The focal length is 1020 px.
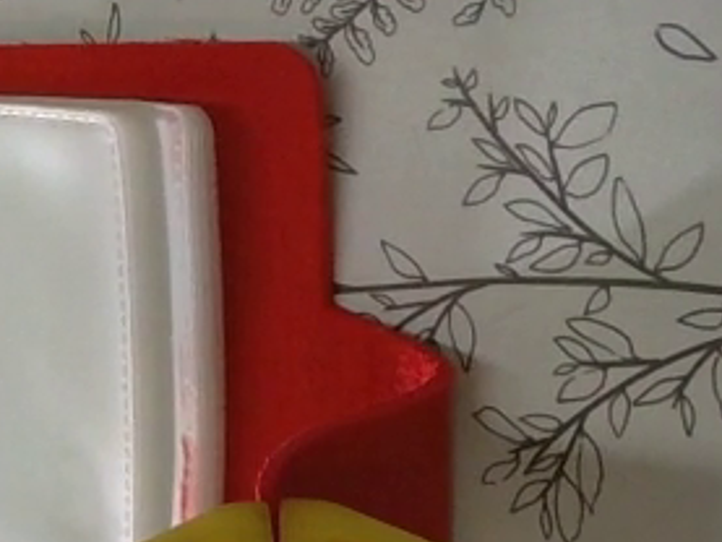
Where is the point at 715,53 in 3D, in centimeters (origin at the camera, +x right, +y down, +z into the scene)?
(3.2, -2.0, 9.4)

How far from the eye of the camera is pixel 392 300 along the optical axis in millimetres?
111

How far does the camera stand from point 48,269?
117 mm

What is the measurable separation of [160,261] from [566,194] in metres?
0.04

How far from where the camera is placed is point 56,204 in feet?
0.38

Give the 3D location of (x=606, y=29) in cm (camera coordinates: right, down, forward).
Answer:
(2.3, -2.3, 9.7)

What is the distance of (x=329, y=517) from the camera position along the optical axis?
3.47 inches

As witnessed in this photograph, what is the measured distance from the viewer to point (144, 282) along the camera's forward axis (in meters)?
0.11

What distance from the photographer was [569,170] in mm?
101

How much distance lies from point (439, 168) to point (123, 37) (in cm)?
4.3

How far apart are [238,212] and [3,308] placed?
0.03 meters

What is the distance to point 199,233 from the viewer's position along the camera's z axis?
0.366 ft

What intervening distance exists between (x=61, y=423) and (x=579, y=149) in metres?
0.07

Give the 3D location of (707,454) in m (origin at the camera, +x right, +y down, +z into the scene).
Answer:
(0.032, 0.017, 0.100)

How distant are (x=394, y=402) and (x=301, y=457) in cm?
1.3

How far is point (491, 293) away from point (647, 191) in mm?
19

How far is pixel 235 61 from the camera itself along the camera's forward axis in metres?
0.11

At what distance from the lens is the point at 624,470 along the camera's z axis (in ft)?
0.34
